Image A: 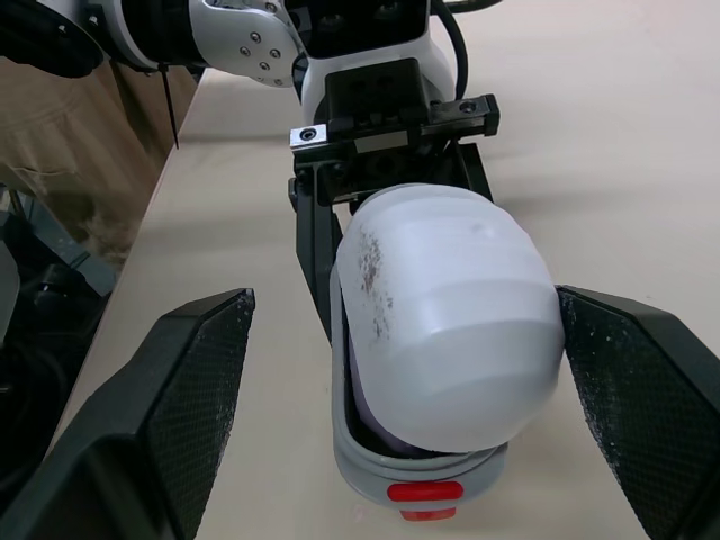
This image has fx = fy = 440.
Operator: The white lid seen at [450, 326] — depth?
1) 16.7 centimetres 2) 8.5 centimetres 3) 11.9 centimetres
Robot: 2)
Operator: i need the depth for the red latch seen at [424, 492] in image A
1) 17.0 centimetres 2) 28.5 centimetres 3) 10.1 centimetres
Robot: 3)
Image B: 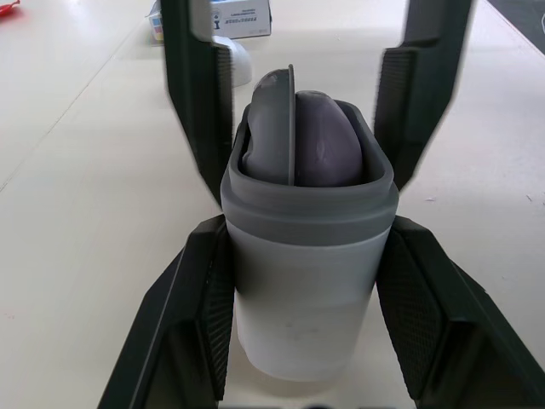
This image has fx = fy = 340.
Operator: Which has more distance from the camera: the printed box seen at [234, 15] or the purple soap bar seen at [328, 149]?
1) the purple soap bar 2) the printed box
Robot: 2)
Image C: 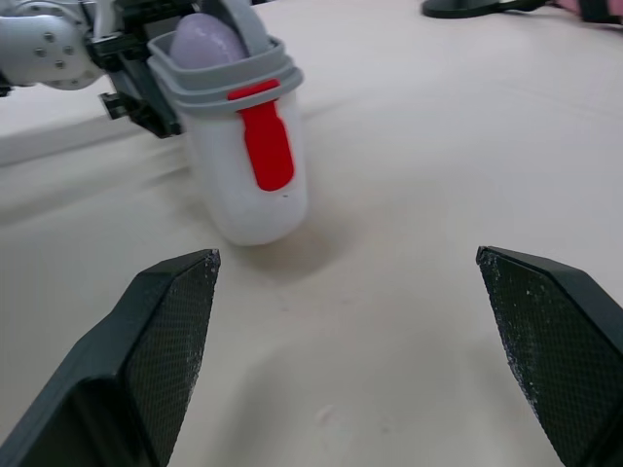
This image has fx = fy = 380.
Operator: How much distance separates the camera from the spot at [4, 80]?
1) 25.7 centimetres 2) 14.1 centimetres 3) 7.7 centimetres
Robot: 1)
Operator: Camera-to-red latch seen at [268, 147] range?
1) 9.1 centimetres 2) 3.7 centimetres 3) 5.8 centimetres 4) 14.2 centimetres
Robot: 4)
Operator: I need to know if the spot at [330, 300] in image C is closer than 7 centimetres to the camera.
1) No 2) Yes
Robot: 1)
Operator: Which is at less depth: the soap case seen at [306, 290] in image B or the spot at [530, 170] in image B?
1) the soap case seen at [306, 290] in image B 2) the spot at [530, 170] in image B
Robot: 1)
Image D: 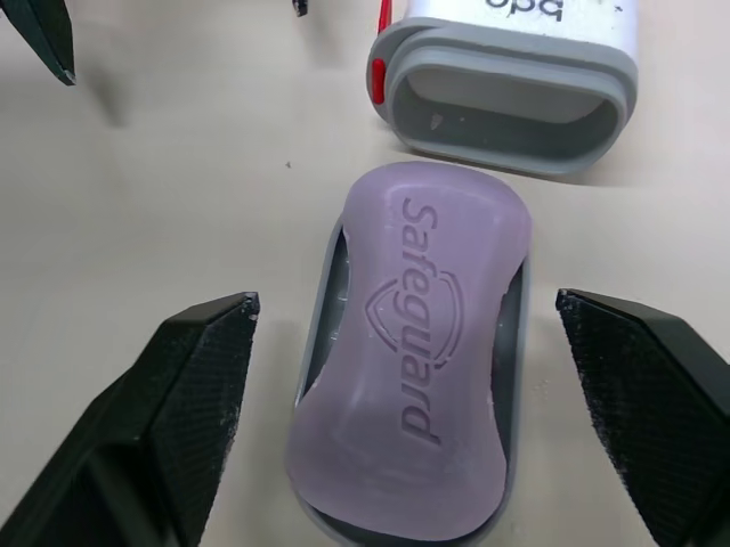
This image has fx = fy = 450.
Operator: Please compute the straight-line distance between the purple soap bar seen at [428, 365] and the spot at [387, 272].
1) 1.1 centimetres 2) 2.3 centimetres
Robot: 2)
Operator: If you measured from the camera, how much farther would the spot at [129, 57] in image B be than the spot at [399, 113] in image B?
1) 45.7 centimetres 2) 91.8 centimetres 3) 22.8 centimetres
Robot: 3)
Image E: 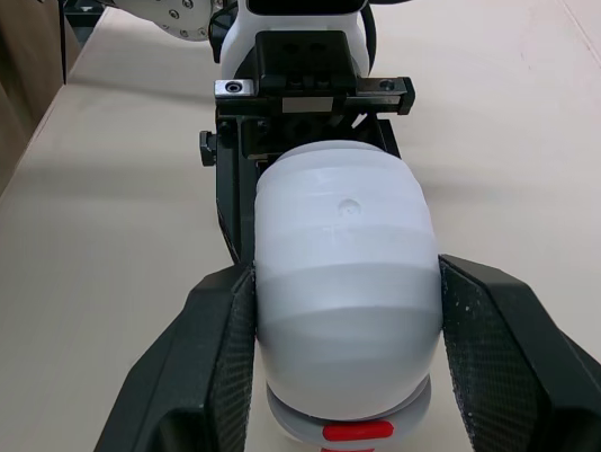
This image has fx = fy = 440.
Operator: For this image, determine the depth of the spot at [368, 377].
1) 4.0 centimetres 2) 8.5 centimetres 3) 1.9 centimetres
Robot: 2)
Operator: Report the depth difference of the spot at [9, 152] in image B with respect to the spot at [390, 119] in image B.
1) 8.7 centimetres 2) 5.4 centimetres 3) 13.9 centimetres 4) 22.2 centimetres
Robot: 3)
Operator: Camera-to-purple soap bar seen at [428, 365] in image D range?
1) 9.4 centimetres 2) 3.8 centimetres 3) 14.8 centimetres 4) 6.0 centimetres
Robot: 1)
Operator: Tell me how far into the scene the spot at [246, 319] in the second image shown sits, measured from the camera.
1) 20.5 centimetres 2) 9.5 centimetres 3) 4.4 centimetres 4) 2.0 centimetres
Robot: 2)
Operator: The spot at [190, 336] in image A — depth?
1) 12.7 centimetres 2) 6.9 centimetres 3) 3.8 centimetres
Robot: 2)
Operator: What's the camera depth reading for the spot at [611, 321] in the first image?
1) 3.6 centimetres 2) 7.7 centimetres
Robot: 2)
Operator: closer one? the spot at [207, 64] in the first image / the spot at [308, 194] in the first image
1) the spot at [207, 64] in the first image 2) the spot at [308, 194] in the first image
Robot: 2)
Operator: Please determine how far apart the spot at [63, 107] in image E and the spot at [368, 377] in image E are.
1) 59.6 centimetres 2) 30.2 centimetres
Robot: 2)
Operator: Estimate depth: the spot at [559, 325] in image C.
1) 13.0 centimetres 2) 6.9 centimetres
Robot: 2)
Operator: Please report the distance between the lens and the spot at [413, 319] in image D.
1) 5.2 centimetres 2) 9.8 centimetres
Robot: 2)
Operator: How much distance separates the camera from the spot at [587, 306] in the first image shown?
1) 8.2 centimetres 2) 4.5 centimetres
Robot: 1)
